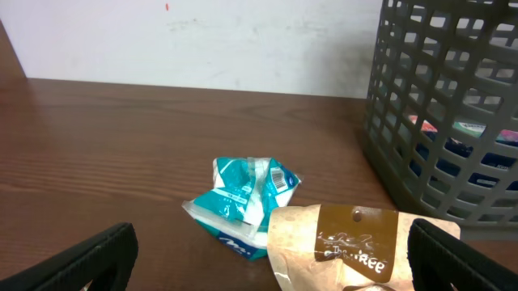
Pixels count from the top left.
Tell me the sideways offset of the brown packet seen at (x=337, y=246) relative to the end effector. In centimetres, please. 6.7 centimetres right or so.
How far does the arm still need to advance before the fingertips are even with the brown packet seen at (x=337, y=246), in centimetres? Approximately 9.5 centimetres.
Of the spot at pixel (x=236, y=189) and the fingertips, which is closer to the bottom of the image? The fingertips are closer to the bottom edge than the spot at pixel (x=236, y=189).
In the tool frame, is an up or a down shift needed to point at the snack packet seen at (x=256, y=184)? It's down.
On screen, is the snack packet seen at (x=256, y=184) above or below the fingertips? In the photo, the snack packet seen at (x=256, y=184) is above the fingertips.
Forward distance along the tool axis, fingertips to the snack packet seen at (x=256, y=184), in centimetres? About 15.5 centimetres.
